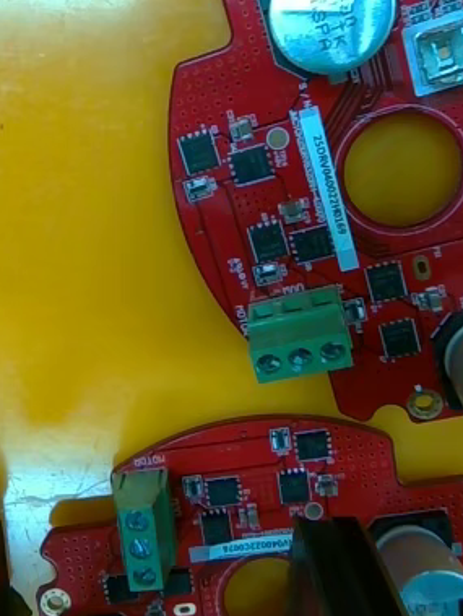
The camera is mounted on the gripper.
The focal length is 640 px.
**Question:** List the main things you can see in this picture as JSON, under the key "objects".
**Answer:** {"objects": ["red circuit boards", "green screw terminal blocks", "black chips", "round metal-topped capacitors", "white printed labels", "yellow surface", "dark gripper part at the bottom edge"]}

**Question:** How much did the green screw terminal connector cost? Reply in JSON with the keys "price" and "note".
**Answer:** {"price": null, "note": "The photo can't show what the connector cost."}

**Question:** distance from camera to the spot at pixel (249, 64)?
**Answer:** 99 mm

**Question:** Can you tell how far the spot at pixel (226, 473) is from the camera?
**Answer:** 127 mm

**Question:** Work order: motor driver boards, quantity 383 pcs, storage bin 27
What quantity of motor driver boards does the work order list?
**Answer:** The work order lists 383 pcs of motor driver boards.

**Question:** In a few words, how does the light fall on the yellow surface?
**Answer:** Unevenly, with a bright glare at lower left.

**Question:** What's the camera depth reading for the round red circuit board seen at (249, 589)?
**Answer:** 134 mm

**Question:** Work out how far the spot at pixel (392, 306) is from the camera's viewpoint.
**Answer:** 114 mm

